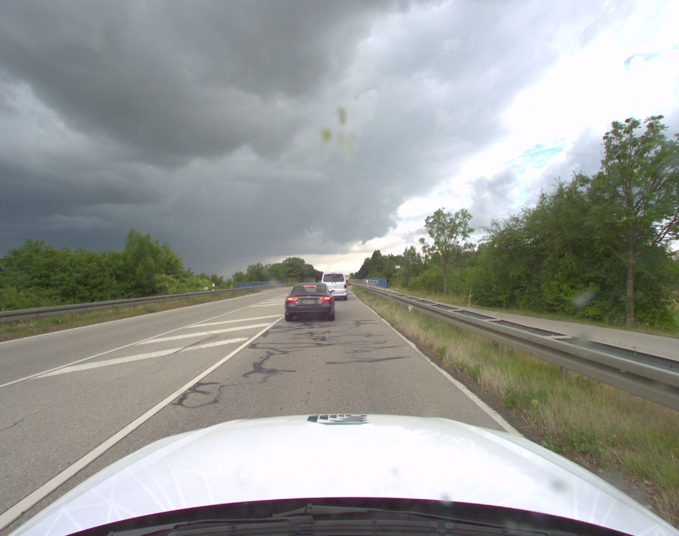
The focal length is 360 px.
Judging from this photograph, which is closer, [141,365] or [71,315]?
[141,365]

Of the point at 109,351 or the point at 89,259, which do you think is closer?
the point at 109,351

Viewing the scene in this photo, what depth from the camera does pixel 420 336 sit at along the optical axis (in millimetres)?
8725

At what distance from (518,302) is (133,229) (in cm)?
2414

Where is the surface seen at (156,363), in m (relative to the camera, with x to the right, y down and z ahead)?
(-3.42, 1.75, 6.67)

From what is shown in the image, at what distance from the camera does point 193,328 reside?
11839 millimetres

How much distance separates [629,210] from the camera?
1117 cm

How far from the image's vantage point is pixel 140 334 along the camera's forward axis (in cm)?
1046

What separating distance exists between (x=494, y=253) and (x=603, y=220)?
19.0 ft

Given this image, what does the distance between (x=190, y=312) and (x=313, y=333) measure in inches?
404

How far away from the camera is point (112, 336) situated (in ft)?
33.8

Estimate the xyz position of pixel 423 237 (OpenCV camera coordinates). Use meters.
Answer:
(6.15, -2.24, 27.13)

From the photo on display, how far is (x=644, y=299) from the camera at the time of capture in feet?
38.6

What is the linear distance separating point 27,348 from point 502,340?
10.4 meters

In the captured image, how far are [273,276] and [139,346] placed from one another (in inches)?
2568

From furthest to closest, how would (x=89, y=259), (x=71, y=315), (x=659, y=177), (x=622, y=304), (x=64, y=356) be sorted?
(x=89, y=259)
(x=71, y=315)
(x=622, y=304)
(x=659, y=177)
(x=64, y=356)

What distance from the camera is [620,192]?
10577 millimetres

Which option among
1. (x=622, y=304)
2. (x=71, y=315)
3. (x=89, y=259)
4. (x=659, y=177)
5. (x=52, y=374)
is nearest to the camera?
(x=52, y=374)

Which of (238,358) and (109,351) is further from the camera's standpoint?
(109,351)

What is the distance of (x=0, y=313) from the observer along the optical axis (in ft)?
33.6

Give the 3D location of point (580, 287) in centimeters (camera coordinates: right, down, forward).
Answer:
(865, 72, 1328)

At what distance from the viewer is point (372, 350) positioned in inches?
300

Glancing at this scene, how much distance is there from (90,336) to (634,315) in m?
16.5
